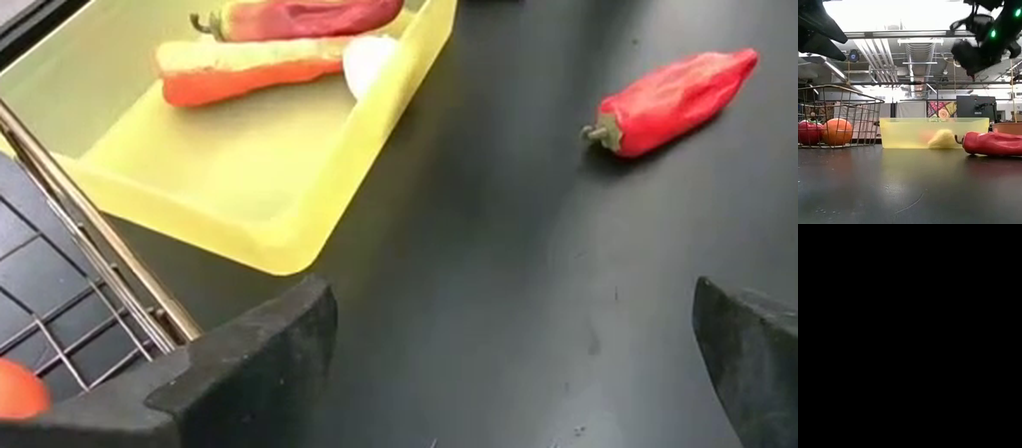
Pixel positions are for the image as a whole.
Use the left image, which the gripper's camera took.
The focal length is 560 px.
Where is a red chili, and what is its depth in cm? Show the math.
Location: (300, 14)
Endpoints: (196, 27), (400, 9)
Apparent size = √((400 - 196)² + (27 - 9)²) = 205 px
Real size ≈ 14.0 cm
Depth = focal length × real size / apparent size = 560 × 14.0 / 205 = 38.2 cm
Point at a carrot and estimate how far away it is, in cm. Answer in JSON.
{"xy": [249, 66], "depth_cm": 35.7}
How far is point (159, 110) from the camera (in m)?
0.366
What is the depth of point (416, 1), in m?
0.420
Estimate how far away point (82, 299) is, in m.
0.293
